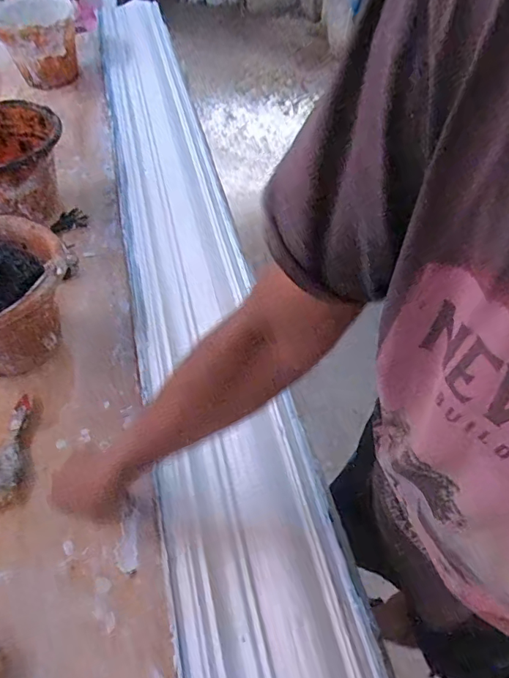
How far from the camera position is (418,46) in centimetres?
20.2

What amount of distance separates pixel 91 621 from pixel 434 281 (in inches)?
20.89

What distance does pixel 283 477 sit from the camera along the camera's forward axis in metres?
0.552

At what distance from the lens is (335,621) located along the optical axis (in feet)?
1.492

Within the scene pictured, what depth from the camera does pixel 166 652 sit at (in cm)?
48.8

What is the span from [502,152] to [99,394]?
634mm

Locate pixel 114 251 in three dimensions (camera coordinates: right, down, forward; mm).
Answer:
(-283, -171, 939)

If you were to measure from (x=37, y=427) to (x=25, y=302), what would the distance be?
18.9 cm

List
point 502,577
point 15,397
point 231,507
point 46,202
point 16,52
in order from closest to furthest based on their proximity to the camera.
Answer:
point 502,577 → point 231,507 → point 15,397 → point 46,202 → point 16,52

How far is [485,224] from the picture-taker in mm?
215

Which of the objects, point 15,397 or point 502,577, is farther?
point 15,397

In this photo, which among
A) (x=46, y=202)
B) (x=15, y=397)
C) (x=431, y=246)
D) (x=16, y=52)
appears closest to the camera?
(x=431, y=246)

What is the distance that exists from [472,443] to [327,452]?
102.7cm

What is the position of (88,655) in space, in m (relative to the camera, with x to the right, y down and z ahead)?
(-0.190, 0.364, 0.487)

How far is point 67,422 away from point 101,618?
10.90 inches

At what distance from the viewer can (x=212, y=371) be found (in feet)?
1.371

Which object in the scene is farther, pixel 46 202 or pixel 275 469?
pixel 46 202

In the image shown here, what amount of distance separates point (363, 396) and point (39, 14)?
140.5cm

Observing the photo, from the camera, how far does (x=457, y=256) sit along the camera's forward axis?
0.236 m

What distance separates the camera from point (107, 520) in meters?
0.576

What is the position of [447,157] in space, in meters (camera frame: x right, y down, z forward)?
(0.083, -0.077, 0.210)

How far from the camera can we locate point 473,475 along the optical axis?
306mm

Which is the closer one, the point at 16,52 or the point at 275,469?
the point at 275,469
